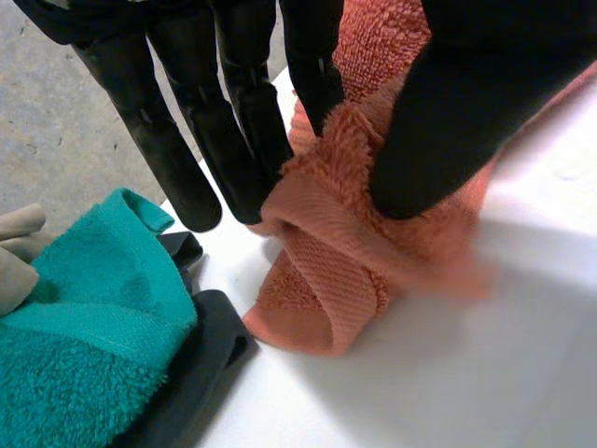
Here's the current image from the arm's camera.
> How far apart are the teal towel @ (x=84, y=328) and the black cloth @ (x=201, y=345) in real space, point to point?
Approximately 4.6 centimetres.
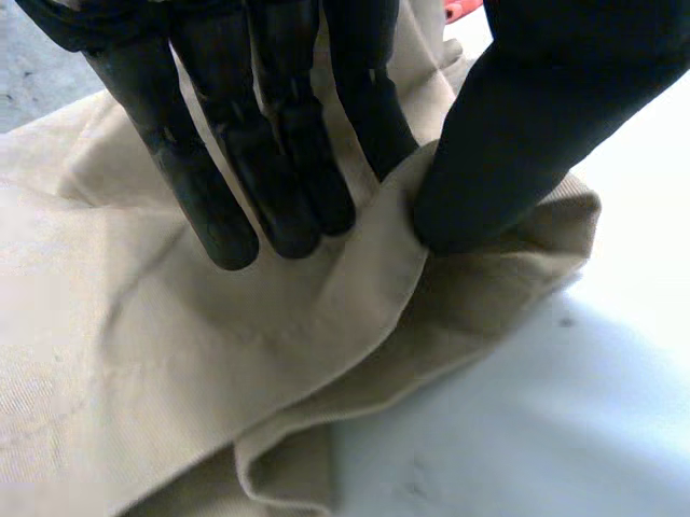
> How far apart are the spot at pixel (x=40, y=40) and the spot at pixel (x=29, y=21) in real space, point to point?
Approximately 2.3 centimetres.
